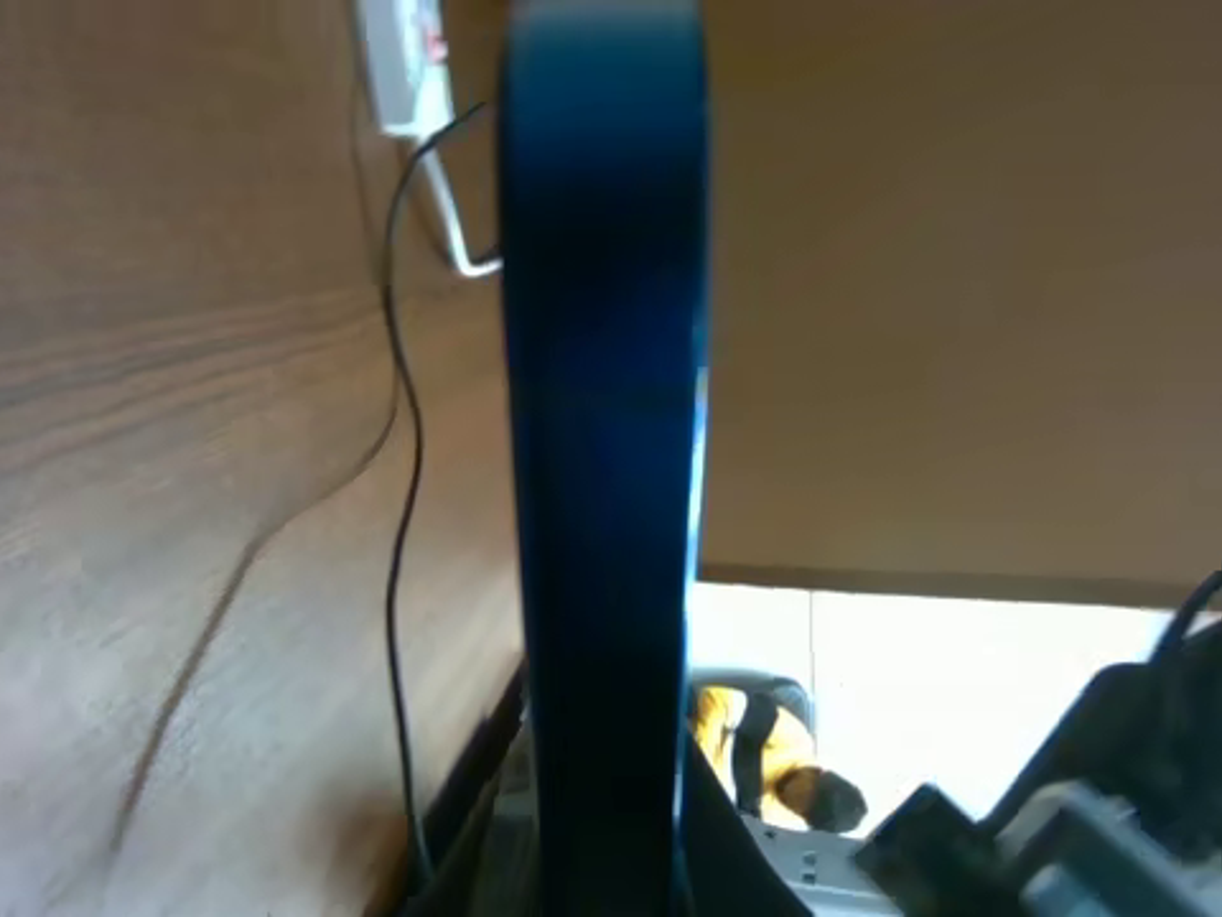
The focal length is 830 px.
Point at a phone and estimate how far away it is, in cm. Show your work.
Location: (609, 383)
Edge pixels: (515, 458), (693, 458)
Apparent span = 693 − 515 = 178 px
Actual span ≈ 1.1 cm
Distance = focal length × actual span / apparent span = 830 × 1.1 / 178 = 5.1 cm
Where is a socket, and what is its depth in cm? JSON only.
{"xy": [403, 62], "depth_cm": 46.3}
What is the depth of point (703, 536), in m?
1.016
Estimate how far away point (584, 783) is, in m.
0.060
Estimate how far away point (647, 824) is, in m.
0.063
